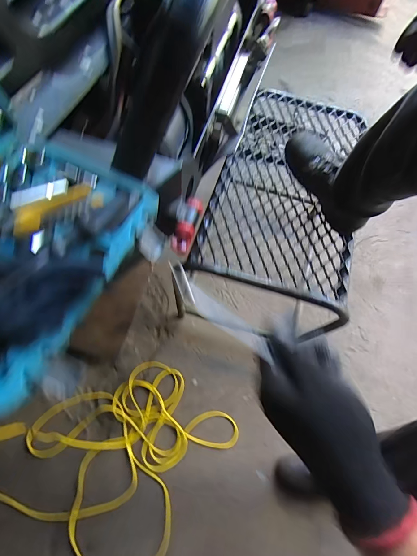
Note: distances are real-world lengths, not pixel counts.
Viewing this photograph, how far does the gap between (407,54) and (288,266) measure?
1.336 feet

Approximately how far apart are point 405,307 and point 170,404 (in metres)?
1.043

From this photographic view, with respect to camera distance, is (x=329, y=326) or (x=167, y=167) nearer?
(x=167, y=167)

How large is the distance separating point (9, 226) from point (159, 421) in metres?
0.842

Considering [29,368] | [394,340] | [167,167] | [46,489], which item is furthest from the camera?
[394,340]

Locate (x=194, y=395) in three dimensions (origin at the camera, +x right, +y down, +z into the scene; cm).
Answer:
(-4.9, 41.0, 99.5)

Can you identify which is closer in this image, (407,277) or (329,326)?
(329,326)

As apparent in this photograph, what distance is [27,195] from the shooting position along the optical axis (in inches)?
12.78

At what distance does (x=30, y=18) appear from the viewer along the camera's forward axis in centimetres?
38.0

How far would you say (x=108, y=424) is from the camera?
94.4 centimetres

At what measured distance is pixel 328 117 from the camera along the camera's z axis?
2.975 ft

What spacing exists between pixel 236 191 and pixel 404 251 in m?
1.062

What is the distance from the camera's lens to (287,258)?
2.233ft

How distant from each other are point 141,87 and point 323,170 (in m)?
0.477

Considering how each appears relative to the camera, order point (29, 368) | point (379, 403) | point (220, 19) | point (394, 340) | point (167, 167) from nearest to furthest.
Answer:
point (29, 368) → point (167, 167) → point (220, 19) → point (379, 403) → point (394, 340)

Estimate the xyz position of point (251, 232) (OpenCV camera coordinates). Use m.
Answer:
(0.106, -0.112, 0.705)

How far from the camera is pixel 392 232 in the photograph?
1.403 meters

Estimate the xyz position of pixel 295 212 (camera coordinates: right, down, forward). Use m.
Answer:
(0.226, -0.171, 0.740)

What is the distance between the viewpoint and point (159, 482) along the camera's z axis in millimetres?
887

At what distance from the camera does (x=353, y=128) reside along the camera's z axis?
2.903ft

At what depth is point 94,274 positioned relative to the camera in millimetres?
283

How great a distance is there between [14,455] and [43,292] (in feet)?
2.957

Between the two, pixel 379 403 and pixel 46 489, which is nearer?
pixel 46 489
